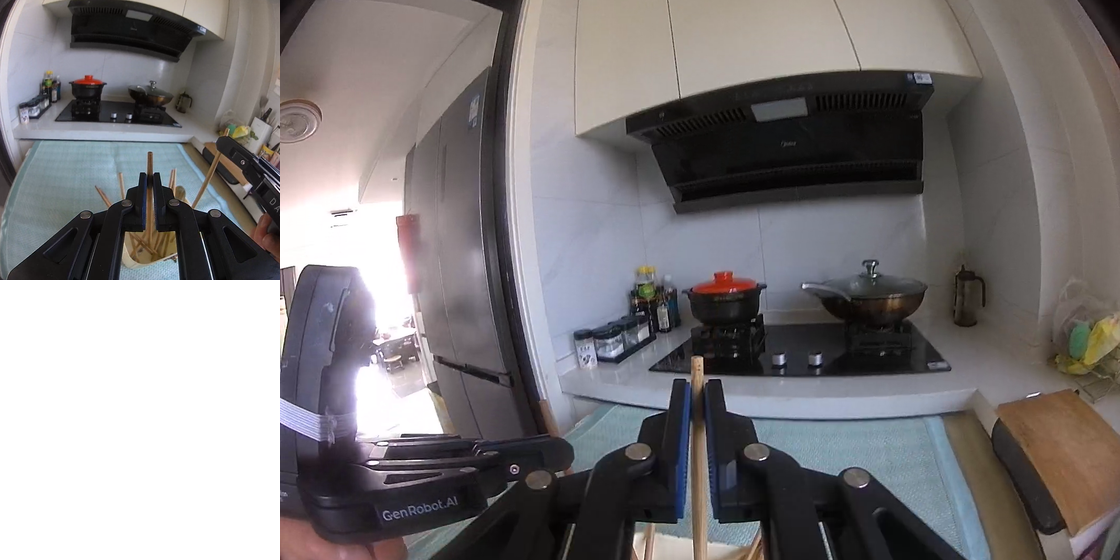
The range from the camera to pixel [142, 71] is 1024 mm.
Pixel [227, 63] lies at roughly 663 mm from the camera.
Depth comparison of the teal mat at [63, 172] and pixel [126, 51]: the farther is pixel [126, 51].
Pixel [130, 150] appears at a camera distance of 600 mm.
